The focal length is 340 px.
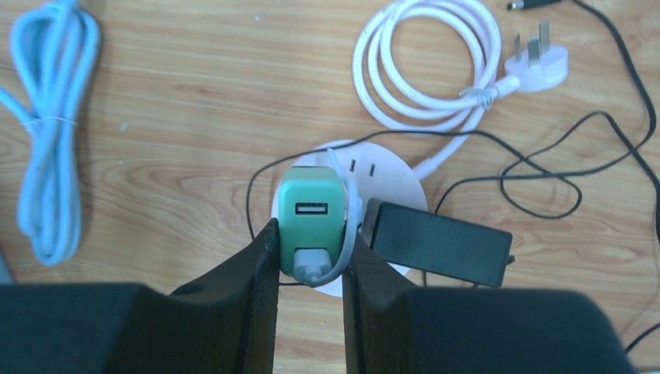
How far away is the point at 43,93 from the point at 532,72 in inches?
12.48

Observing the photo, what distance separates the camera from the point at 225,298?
2.60 inches

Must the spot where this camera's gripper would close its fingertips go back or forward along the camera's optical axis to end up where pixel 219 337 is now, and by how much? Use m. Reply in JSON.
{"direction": "back", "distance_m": 0.093}

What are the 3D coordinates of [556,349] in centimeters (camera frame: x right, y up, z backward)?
(2.1, -1.5, -3.1)

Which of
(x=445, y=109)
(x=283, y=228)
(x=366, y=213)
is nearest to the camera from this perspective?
(x=283, y=228)

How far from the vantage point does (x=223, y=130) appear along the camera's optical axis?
242 millimetres

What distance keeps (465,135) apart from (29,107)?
0.314 meters

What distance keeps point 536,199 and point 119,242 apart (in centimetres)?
30.6

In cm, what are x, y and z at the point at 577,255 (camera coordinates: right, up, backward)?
(18.4, -5.2, -24.4)

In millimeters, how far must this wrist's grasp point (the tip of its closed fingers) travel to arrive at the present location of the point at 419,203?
92

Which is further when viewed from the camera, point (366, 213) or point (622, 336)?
point (622, 336)

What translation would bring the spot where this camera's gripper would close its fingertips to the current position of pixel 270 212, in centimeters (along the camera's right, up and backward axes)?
(-3.5, 0.0, -9.3)

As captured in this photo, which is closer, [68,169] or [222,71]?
[68,169]

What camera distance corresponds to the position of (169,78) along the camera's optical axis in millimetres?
243

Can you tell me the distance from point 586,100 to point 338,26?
7.55 inches

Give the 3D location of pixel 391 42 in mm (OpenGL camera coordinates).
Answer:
(47, 104, -244)

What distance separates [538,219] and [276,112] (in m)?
0.207

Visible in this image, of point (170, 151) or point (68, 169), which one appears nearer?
point (68, 169)

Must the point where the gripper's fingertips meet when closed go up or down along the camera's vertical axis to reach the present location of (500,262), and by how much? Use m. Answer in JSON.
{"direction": "down", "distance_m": 0.020}

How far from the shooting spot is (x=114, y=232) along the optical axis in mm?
240

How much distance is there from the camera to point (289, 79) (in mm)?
243

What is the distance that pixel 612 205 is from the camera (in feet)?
0.802

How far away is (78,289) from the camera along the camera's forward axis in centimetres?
3.5

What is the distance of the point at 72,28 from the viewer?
222mm

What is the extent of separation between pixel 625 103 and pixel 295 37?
0.815 ft

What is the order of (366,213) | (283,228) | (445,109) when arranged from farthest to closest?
(445,109) → (366,213) → (283,228)

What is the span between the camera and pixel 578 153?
24.5cm
